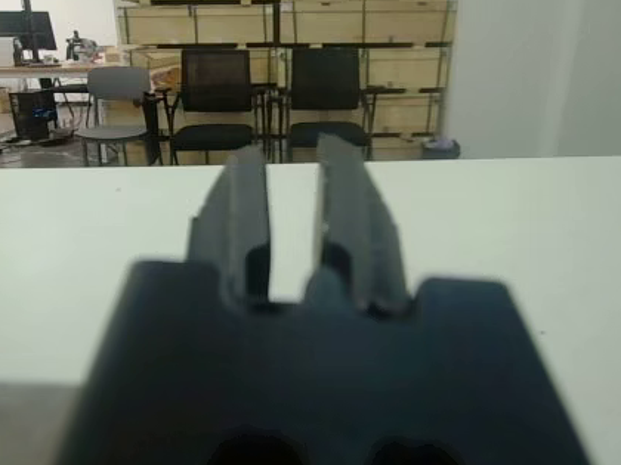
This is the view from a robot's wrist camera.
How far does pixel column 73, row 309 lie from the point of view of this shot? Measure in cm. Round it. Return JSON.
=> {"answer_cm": 31}
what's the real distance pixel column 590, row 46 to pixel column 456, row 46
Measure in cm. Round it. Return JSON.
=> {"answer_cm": 73}
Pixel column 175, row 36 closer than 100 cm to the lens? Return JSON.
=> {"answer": false}
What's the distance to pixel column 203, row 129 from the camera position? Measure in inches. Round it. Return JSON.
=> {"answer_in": 93}
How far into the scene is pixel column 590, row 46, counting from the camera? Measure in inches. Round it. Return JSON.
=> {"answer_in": 96}
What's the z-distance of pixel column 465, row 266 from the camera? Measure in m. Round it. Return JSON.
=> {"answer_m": 0.37}
